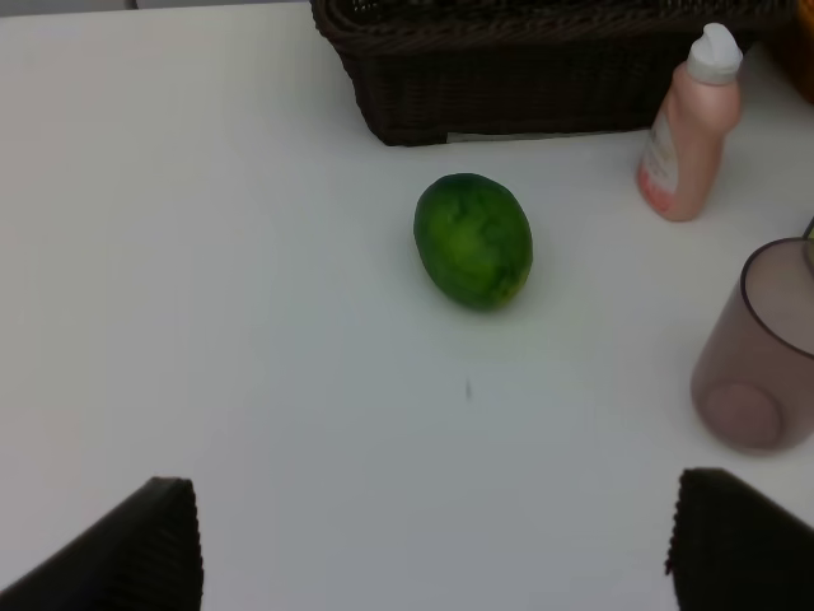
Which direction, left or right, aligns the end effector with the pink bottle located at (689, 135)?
I'm going with right.
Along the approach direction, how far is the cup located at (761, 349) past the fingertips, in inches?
7.8 inches from the fingertips.
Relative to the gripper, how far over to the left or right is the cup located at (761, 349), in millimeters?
Just about 147 millimeters to the right.
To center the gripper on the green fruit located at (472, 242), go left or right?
The answer is right.
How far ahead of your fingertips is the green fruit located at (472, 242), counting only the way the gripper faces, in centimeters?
The green fruit located at (472, 242): 29.9 centimeters.
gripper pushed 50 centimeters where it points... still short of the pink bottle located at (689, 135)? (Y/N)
N
